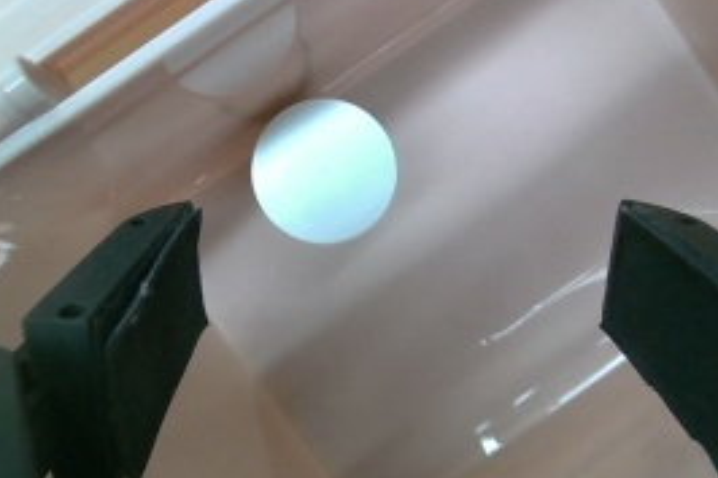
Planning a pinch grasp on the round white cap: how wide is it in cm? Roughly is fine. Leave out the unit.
4
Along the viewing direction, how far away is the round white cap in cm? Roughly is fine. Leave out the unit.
16
